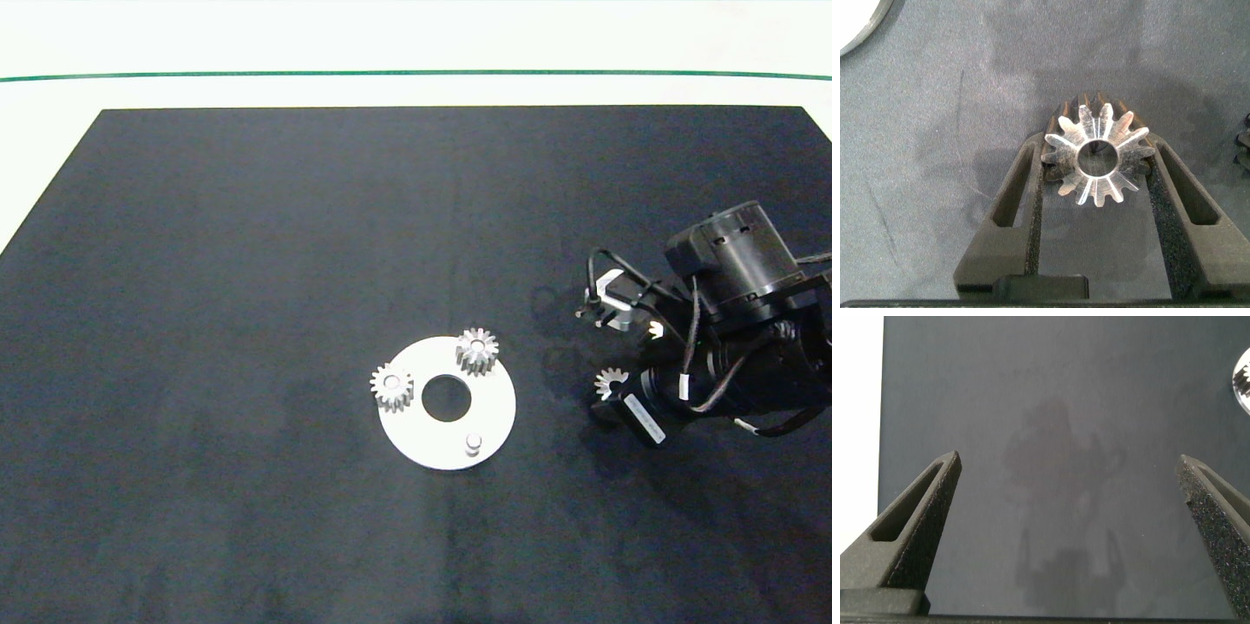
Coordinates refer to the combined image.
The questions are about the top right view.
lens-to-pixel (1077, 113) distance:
107 mm
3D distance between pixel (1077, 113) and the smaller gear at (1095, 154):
18 mm
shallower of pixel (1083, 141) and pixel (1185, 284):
Pixel (1185, 284)
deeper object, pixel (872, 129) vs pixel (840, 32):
Pixel (872, 129)
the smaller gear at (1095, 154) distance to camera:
111 mm
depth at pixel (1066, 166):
106 mm
